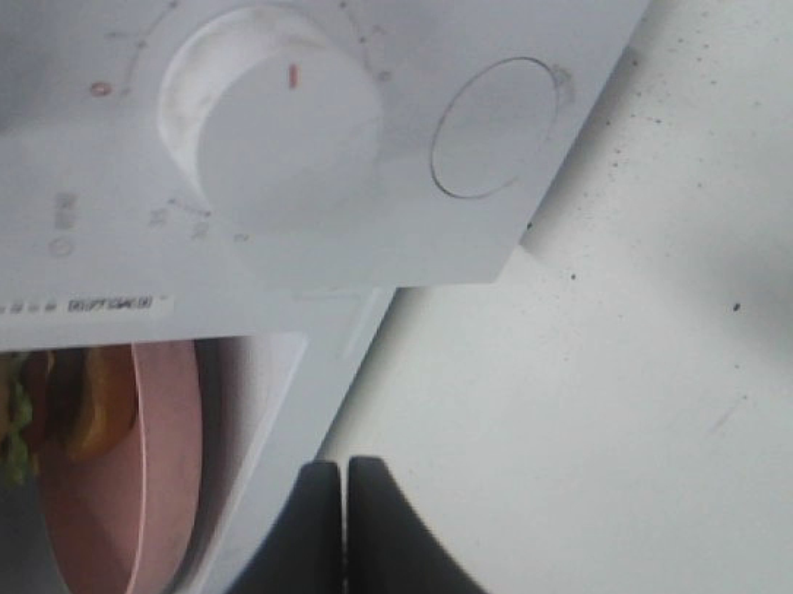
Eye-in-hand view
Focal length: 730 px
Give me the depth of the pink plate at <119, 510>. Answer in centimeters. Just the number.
36.9
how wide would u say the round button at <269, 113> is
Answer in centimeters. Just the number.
3.8
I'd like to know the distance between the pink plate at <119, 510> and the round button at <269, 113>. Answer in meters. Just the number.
0.299
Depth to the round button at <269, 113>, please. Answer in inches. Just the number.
4.6
